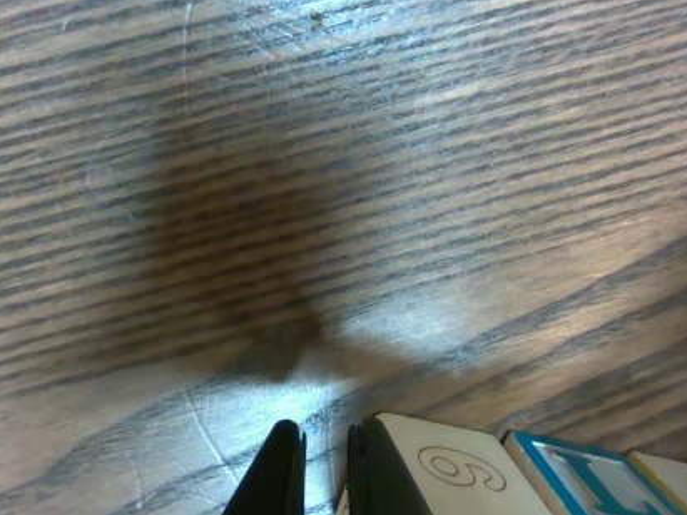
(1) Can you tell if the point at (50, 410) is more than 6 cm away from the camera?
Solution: yep
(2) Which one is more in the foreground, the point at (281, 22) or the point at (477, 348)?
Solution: the point at (281, 22)
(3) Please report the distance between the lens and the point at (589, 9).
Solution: 9.8 cm
